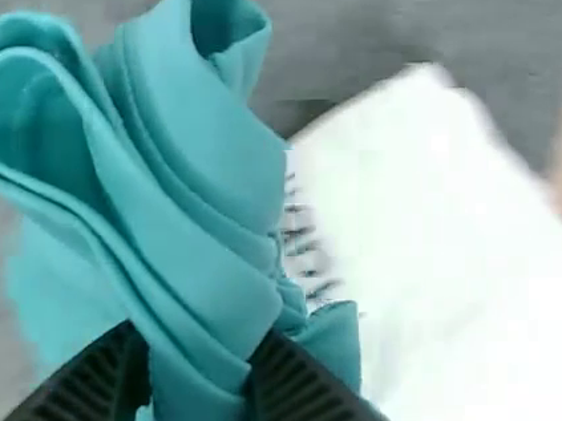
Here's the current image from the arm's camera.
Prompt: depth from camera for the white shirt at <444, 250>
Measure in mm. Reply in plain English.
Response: The white shirt at <444, 250> sits about 267 millimeters away.

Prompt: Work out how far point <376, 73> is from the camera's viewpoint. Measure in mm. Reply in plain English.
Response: Depth: 287 millimeters.

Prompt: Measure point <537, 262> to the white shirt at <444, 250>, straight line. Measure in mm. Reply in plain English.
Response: Looks like 37 millimeters.

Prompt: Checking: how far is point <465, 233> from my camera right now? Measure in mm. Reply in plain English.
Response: Around 267 millimeters.

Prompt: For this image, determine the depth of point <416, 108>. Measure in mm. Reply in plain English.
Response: I'd say 273 millimeters.

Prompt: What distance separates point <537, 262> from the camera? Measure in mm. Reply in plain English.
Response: Roughly 264 millimeters from the viewpoint.

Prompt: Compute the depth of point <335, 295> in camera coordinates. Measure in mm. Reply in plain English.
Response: Close to 267 millimeters.

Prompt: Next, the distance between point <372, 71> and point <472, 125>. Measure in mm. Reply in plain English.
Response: Somewhere around 51 millimeters.

